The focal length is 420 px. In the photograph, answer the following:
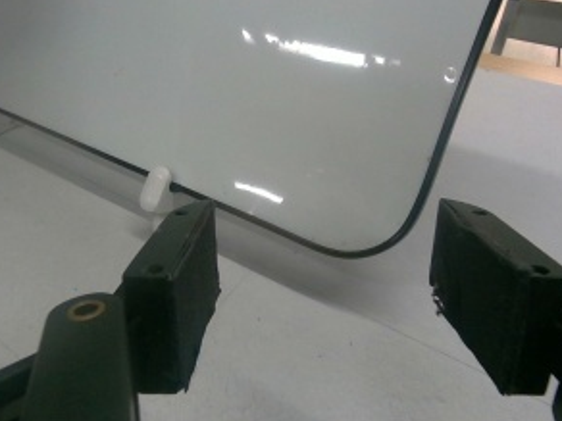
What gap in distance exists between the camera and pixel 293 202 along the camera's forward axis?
18.4 centimetres

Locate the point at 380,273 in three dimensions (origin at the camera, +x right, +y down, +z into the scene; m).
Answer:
(0.048, 0.031, 0.203)

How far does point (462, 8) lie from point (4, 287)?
0.234 m

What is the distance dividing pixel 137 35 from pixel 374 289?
0.180m

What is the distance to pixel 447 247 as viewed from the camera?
3.69 inches

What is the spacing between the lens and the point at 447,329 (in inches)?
7.10

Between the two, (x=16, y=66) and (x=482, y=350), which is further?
(x=16, y=66)

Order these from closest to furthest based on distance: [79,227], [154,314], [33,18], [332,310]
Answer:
[154,314] < [332,310] < [79,227] < [33,18]

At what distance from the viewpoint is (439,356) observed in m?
0.171

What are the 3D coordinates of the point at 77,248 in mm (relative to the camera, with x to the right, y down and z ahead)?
(-104, 20, 215)

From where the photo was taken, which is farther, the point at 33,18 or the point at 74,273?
the point at 33,18

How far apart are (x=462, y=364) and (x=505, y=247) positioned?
0.366 feet

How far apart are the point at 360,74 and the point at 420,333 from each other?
0.114 metres

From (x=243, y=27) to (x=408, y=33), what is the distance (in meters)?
0.077

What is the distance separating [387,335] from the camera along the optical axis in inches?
7.05

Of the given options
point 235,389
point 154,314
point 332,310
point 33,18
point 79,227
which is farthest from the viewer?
point 33,18

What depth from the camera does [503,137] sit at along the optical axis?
0.288m

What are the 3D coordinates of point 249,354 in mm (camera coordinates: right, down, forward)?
(-13, 59, 172)

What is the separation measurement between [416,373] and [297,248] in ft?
0.266

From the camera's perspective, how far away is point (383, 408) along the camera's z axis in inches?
6.15

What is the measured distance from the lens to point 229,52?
0.200 metres

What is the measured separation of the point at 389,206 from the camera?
16.8cm

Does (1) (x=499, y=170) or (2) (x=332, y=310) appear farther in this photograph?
(1) (x=499, y=170)
